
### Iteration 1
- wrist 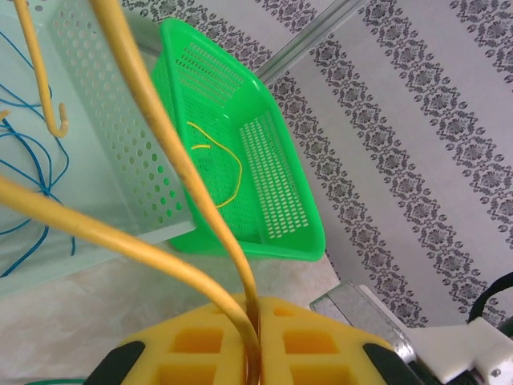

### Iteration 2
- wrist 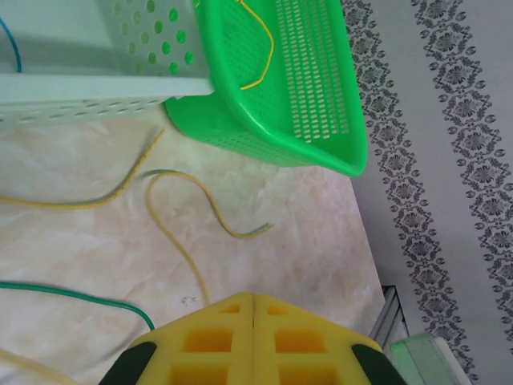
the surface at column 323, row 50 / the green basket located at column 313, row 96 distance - 6 cm
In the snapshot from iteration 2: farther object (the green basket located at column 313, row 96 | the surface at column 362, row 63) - the surface at column 362, row 63
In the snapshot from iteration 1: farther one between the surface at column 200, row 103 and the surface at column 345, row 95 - the surface at column 345, row 95
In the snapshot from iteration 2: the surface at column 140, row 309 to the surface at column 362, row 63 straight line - 61 cm
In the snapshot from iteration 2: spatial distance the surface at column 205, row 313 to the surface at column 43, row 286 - 14 cm
